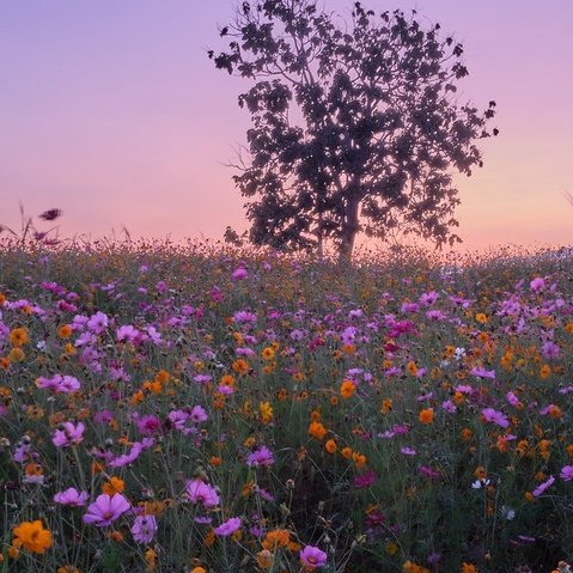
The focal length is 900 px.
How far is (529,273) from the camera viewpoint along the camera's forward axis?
43.5 feet

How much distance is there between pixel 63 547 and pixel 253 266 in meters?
9.66

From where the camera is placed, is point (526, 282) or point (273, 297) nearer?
point (273, 297)

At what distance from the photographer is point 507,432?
3731 mm

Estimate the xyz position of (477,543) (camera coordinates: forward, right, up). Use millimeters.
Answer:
(3145, 683, -919)

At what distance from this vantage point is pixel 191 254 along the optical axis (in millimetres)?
13552

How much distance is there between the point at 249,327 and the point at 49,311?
1.51 m

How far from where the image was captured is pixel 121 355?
507 cm

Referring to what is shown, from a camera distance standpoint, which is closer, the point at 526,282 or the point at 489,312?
the point at 489,312

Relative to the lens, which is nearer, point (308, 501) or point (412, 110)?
point (308, 501)

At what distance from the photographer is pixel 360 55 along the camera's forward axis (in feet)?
73.7

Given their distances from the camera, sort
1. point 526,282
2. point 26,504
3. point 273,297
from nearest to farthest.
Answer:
point 26,504 < point 273,297 < point 526,282

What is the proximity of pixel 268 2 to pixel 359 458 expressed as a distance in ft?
67.8

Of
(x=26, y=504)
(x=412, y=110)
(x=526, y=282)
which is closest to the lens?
(x=26, y=504)

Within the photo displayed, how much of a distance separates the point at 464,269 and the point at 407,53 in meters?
10.7

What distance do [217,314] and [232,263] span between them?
4.03m

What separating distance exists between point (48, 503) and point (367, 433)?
1.33m

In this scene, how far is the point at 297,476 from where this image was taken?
12.2ft

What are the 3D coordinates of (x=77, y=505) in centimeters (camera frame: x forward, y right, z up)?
(291, -65, -69)

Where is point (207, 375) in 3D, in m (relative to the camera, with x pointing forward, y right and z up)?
(4.30, -0.37, -0.42)

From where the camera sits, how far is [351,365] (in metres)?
5.07

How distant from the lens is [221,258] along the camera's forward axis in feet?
43.2

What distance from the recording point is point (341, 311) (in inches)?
322
